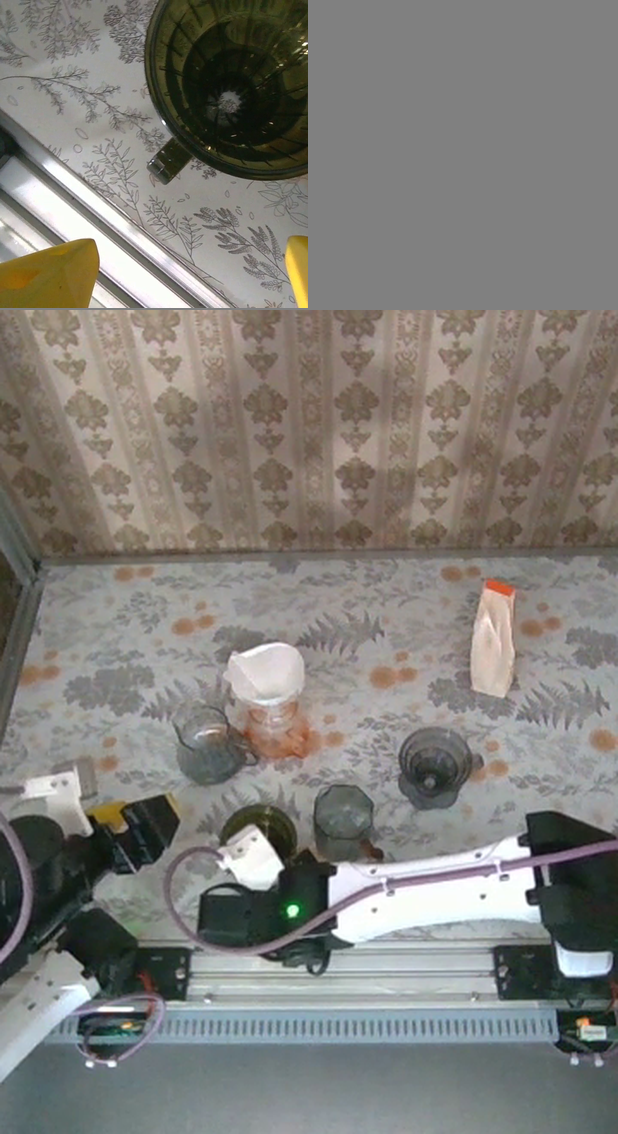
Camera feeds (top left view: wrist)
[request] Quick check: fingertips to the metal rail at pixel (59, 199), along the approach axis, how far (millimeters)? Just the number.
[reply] 82
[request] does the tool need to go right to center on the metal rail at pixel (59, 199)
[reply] No.
